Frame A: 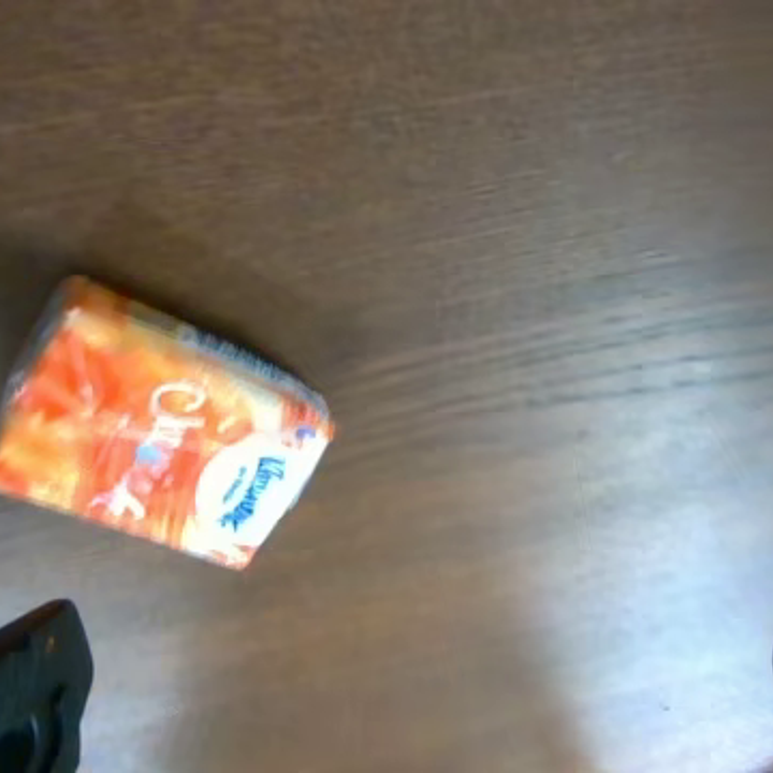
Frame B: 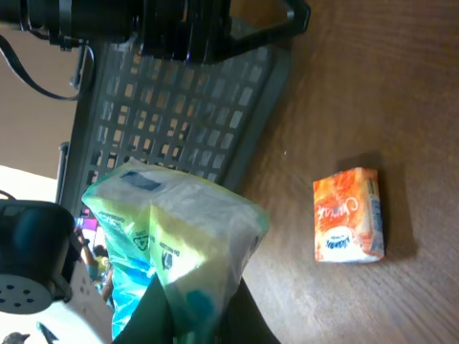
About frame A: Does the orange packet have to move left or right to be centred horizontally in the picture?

right

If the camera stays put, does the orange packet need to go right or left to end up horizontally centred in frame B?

left

